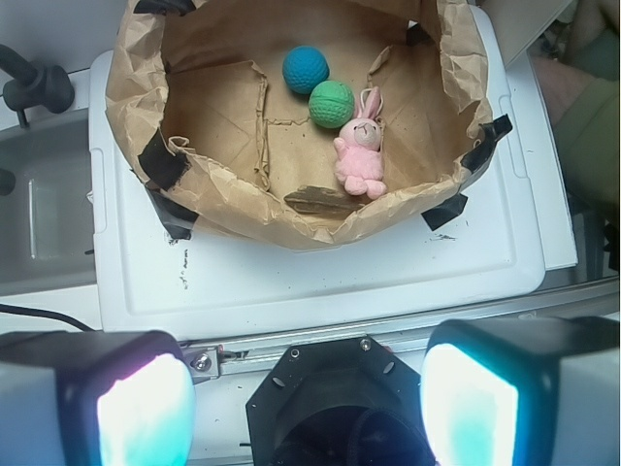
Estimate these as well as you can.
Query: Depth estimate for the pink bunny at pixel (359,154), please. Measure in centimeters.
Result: About 26.8cm.
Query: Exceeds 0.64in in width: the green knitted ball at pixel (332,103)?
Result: Yep.
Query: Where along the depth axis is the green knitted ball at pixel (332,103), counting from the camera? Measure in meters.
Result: About 0.265m.
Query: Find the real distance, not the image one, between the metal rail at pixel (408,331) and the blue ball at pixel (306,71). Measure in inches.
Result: About 9.6in.
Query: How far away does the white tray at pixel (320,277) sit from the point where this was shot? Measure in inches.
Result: About 11.3in.
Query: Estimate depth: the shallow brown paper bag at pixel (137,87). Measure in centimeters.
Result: About 20.4cm.
